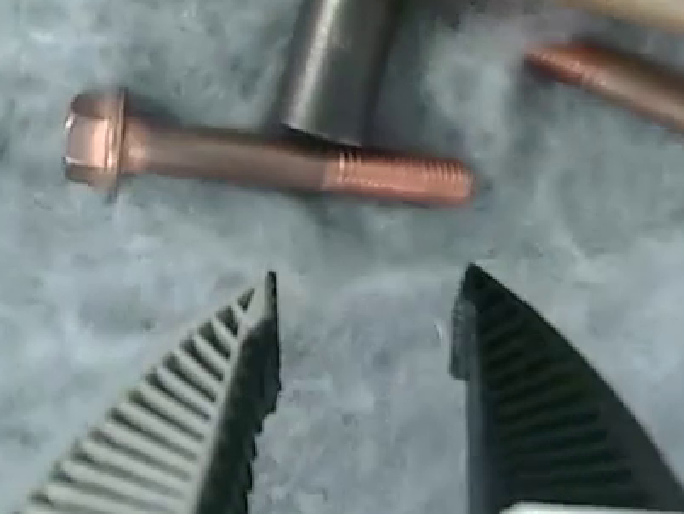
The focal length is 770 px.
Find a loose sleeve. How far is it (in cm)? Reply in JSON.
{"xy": [342, 36], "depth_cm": 12.9}
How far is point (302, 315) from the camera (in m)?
0.15
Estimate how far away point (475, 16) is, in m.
0.14
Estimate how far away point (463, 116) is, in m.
0.14
